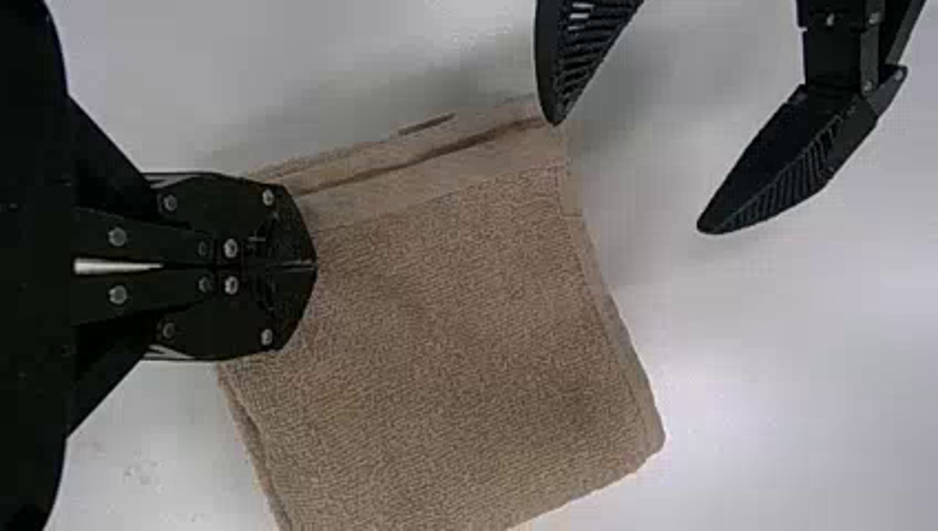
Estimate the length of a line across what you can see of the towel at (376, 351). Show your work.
Physical size ~ 16.9 cm
Edges: (231, 402), (597, 275)
Size in pixels = sqrt((597 - 231)**2 + (402 - 275)**2) = 387 px
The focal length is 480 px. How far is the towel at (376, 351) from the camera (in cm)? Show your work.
Depth = focal length * physical size / size in pixels = 480 * 16.9 / 387 = 21.0 cm
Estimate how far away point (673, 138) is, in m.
0.276
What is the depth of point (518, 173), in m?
0.218
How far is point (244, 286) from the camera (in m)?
0.157
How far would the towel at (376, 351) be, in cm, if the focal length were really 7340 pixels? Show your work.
Depth = focal length * physical size / size in pixels = 7340 * 16.9 / 387 = 320.5 cm
